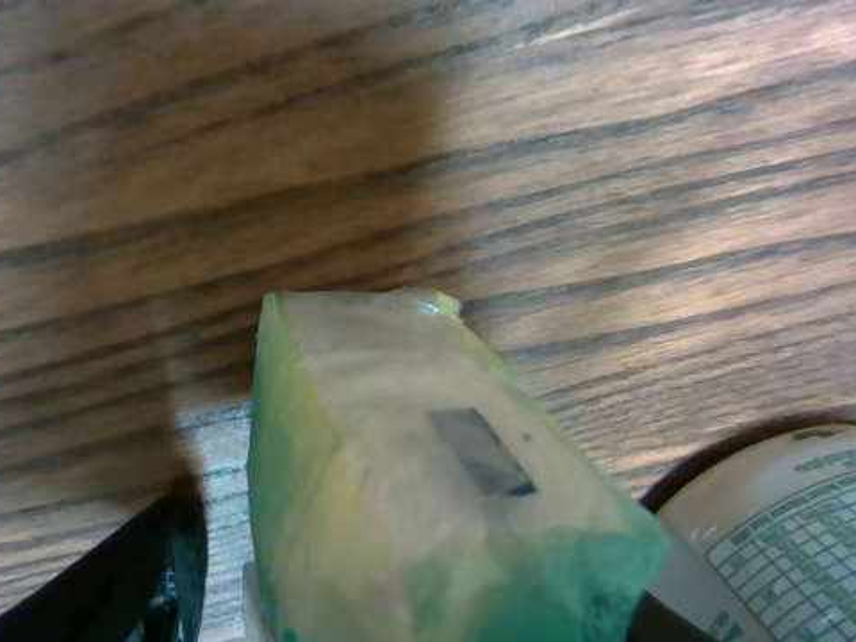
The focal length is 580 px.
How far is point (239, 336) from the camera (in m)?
0.08
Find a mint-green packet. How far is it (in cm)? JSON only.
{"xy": [446, 532], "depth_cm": 4.9}
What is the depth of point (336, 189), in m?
0.08
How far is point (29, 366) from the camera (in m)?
0.08
